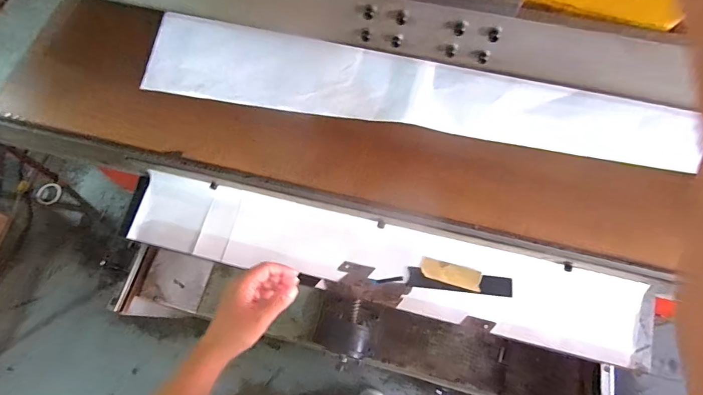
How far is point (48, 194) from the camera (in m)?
1.546
